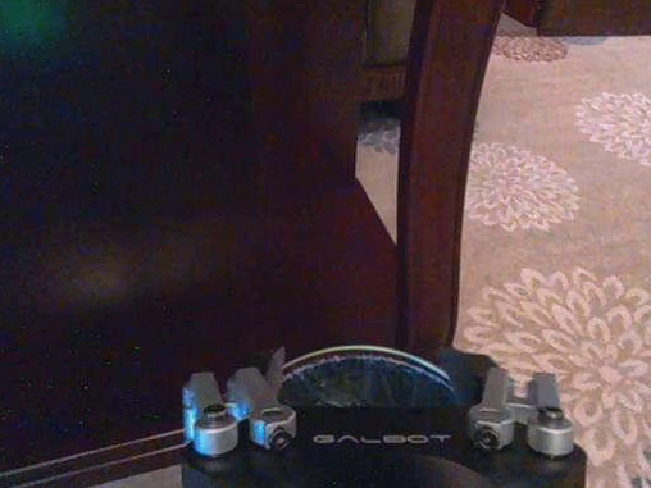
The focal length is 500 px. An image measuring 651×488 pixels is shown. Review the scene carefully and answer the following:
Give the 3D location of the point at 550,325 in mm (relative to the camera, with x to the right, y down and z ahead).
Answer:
(350, 128, 767)

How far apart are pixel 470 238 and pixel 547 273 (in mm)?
145

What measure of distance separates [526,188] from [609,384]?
18.97 inches

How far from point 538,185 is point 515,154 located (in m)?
0.13

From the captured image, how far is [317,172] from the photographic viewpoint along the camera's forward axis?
34.81 inches

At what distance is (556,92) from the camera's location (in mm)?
1411

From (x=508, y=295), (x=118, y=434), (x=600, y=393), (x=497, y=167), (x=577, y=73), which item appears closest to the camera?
(x=118, y=434)

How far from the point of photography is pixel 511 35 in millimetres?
1765

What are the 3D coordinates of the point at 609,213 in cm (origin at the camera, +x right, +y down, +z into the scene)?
(57.1, -6.2, 98.5)

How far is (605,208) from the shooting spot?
3.283 feet

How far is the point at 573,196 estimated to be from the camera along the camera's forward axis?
3.370 feet

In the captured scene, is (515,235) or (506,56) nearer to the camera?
(515,235)

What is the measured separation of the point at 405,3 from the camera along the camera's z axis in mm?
1026

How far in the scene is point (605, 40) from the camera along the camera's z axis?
1.74m

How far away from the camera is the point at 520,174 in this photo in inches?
42.81

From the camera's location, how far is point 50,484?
56.5 cm

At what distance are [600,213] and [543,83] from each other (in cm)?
63.2

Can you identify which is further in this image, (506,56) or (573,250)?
(506,56)

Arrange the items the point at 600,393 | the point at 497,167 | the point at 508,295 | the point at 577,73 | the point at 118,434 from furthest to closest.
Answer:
the point at 577,73 → the point at 497,167 → the point at 508,295 → the point at 600,393 → the point at 118,434

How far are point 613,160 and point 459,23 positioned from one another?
943mm

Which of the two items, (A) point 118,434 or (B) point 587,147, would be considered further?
(B) point 587,147

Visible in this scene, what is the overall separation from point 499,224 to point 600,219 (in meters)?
0.21

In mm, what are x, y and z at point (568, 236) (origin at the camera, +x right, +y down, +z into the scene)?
(459, -15, 931)
